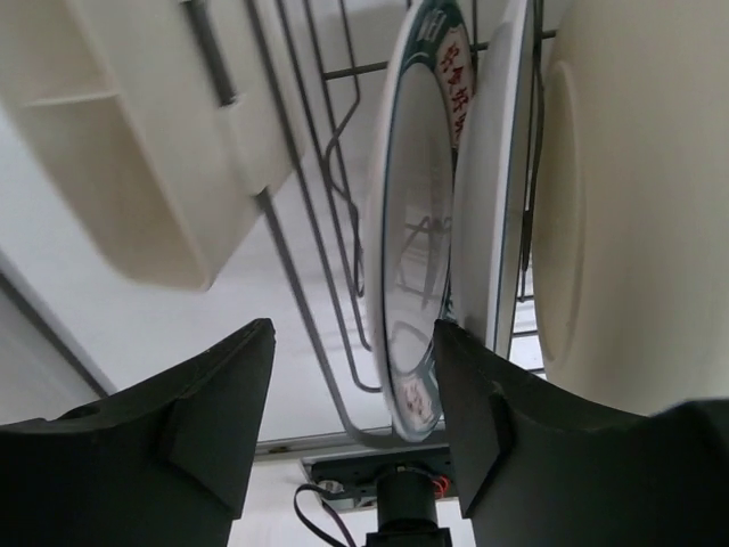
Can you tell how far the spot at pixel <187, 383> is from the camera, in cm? I'd estimate 9.1 centimetres.
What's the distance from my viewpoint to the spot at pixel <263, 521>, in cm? About 56.4 centimetres.
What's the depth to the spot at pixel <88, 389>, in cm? About 47.9 centimetres from the camera.
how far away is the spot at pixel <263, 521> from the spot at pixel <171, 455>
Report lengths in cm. It comes to 57.3 centimetres.
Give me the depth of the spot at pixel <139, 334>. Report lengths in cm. 36.3 centimetres or so.
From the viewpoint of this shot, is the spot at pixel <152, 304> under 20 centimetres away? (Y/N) N.
